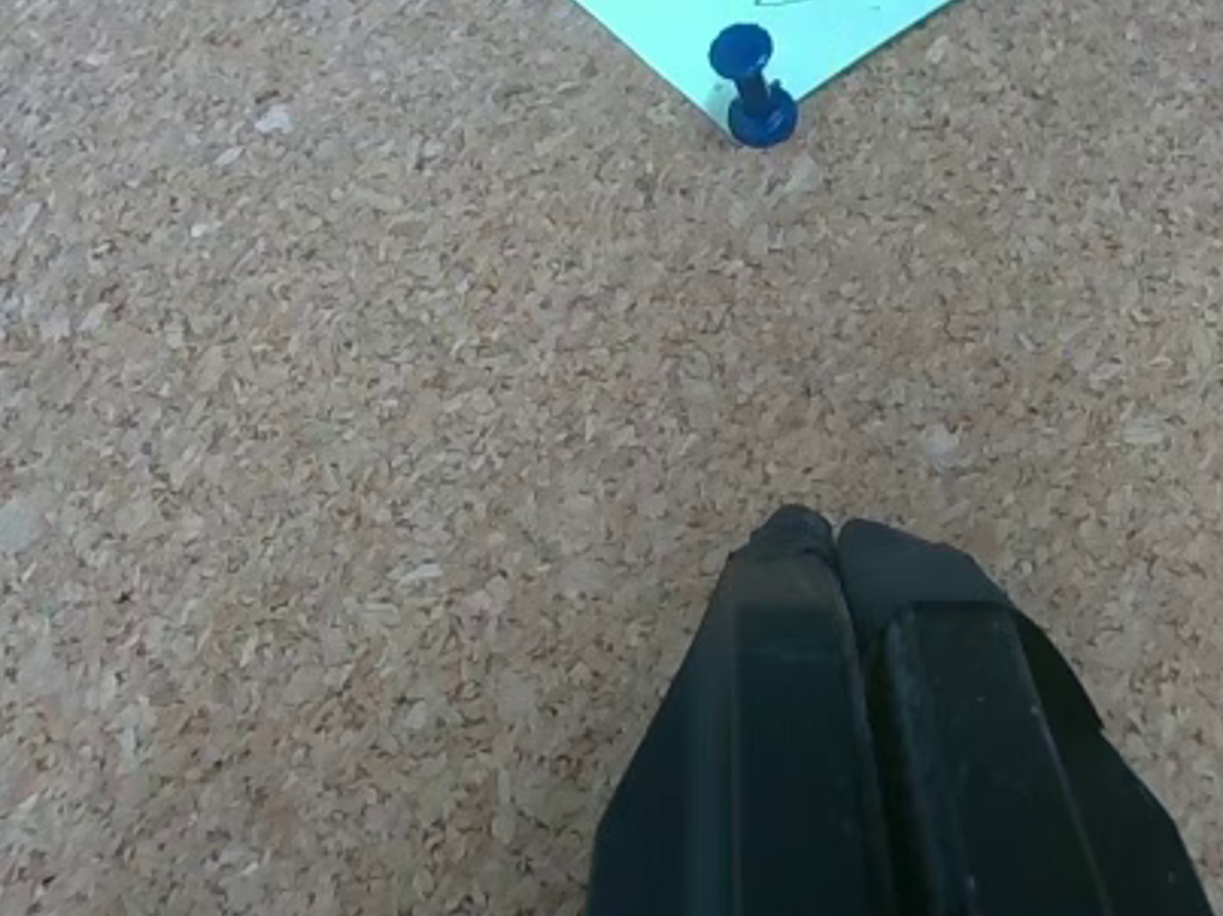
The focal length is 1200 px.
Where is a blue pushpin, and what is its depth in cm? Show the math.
Pixel: (763, 119)
Edges: (736, 24), (771, 144)
Span in pixels = √((771 - 736)² + (144 - 24)²) = 125 px
Actual span ≈ 1.3 cm
Distance = focal length · actual span / span in pixels = 1200 · 1.3 / 125 = 12.5 cm
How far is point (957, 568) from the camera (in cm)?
8.8
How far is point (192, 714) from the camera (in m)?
0.10
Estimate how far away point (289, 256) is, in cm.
12.6
